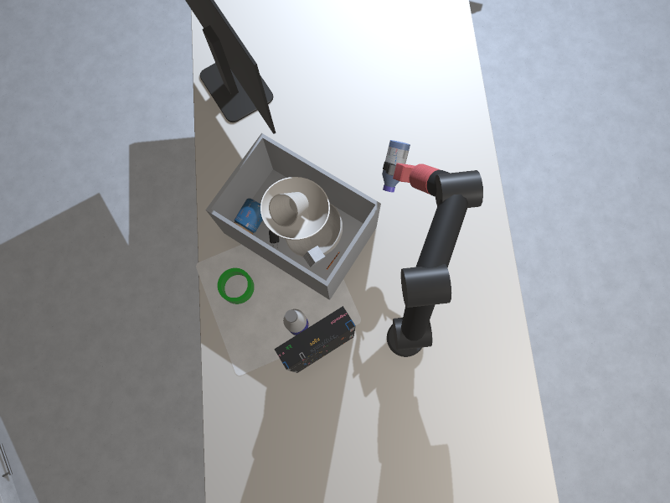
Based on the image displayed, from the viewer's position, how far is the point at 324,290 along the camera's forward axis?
4.740 ft

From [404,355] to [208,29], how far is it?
41.18 inches

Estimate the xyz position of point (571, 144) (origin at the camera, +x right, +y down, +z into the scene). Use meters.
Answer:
(1.056, -0.476, 2.390)

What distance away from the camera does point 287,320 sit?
1.319m

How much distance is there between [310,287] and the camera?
1.557 m

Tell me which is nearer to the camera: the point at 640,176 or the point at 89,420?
the point at 89,420

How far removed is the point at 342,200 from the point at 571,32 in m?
1.726

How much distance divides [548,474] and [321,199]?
3.144 ft

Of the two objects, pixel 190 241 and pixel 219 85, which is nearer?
pixel 219 85

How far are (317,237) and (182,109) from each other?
4.285ft

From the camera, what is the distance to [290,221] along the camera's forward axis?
4.744 ft

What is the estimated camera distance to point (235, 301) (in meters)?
1.518

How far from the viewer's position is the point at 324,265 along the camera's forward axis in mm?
1585

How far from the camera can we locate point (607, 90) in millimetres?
2453

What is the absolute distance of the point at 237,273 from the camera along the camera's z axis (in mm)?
1568

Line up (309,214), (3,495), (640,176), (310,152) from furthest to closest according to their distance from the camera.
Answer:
1. (640,176)
2. (3,495)
3. (310,152)
4. (309,214)

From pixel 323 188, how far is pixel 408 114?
15.98 inches

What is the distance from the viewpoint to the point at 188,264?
7.511ft

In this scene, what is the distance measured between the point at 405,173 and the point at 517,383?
27.24 inches

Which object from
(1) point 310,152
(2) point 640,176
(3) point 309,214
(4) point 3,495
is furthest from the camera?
(2) point 640,176

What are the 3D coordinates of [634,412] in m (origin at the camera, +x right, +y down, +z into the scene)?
(1.177, 0.631, 2.106)

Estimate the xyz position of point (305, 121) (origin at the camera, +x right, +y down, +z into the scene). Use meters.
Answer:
(-0.095, -0.415, 1.706)
